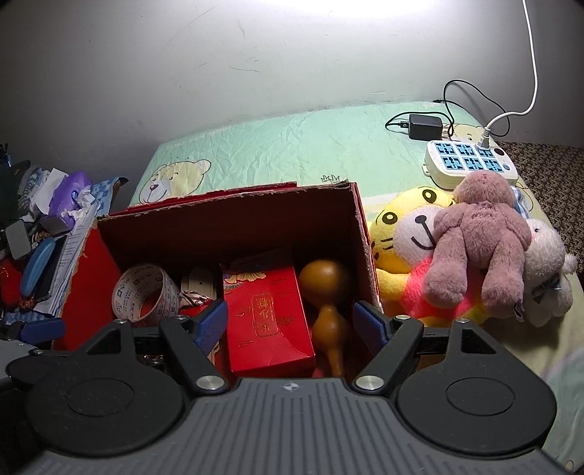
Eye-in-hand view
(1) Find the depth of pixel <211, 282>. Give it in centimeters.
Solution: Looks like 30.8 cm.
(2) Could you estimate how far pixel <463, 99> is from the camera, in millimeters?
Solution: It's 538 mm away.
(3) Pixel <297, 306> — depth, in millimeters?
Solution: Estimated at 261 mm.
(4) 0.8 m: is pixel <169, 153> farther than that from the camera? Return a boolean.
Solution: false
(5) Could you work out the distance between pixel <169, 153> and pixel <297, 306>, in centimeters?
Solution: About 49.5 cm apart.
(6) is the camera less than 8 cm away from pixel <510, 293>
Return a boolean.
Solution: false
